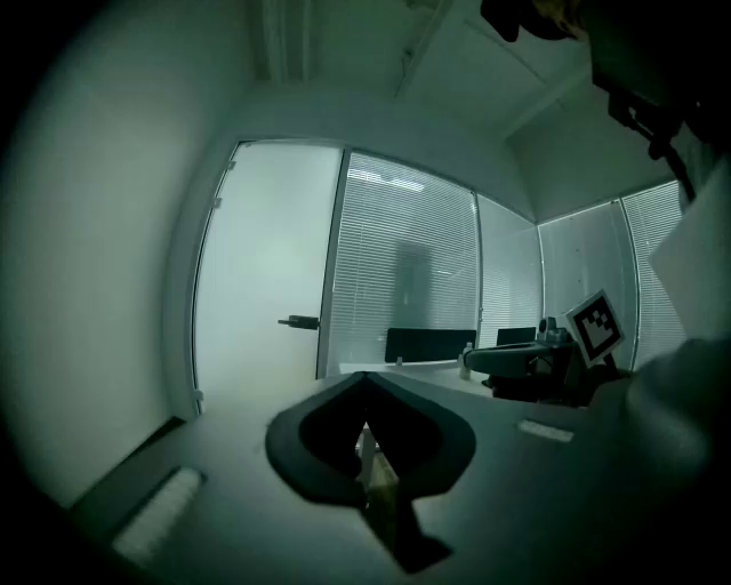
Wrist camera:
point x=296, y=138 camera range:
42.6 in
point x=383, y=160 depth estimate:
48.6 in
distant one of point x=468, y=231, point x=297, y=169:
Point x=468, y=231
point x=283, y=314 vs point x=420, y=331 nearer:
Point x=283, y=314
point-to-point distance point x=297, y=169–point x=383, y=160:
27.2 in
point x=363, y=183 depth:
46.6 in
